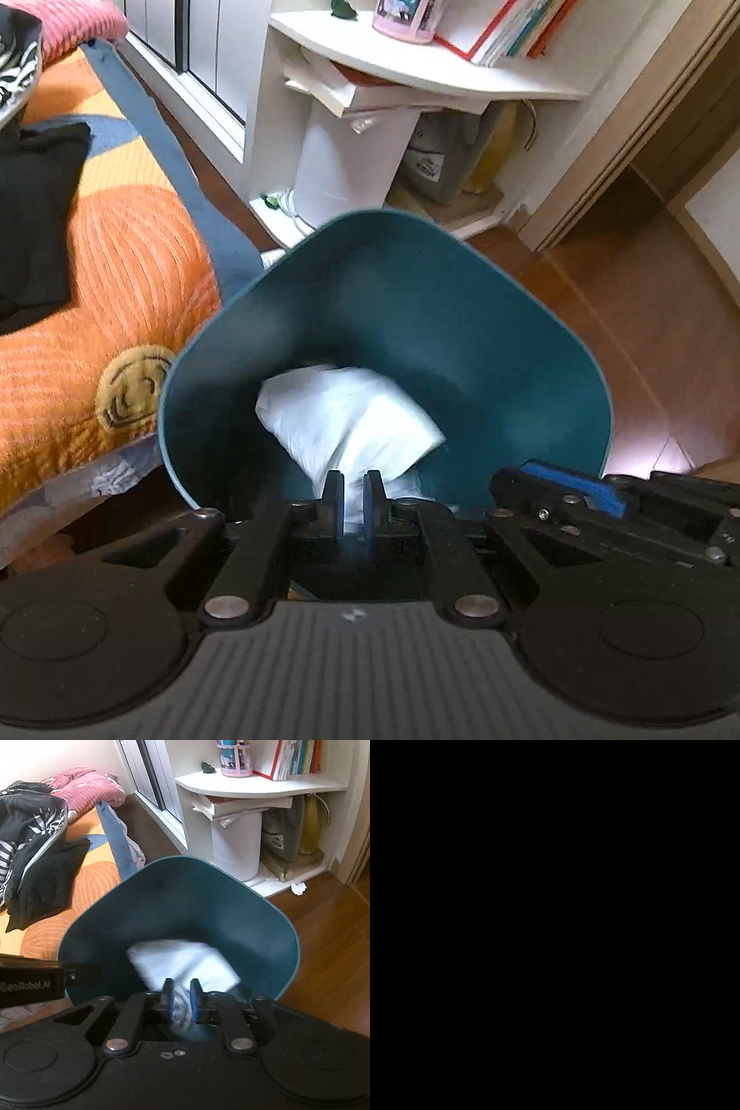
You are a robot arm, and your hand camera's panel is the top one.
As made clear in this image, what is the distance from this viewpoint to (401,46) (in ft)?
1.545

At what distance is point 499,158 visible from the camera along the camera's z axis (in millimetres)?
821

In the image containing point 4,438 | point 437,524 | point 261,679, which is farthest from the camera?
point 4,438

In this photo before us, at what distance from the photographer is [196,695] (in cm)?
3.8

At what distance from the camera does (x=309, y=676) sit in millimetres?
44

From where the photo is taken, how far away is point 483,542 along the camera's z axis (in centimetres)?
8.6

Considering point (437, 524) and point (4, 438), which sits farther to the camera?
point (4, 438)

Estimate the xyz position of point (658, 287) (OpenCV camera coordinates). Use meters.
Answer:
(0.941, -0.272, 1.141)

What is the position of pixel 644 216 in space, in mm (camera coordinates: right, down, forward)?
(1065, -597, 1325)

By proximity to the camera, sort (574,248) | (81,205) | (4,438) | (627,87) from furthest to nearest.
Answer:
(574,248) > (627,87) > (81,205) > (4,438)

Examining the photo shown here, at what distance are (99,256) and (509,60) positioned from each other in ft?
2.318

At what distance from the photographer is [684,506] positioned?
0.129m

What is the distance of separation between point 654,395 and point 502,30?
2.989ft

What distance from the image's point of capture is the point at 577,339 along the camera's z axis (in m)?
0.264

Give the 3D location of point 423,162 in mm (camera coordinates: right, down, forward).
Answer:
(110, -415, 776)

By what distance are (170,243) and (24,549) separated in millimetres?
359

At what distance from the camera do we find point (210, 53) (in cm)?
72.6

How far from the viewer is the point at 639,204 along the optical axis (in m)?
1.356

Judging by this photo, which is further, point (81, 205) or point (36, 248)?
point (81, 205)

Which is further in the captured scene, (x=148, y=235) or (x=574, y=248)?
(x=574, y=248)

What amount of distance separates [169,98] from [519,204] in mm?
936

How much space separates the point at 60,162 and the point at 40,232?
0.087 meters

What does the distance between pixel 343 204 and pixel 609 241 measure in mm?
896
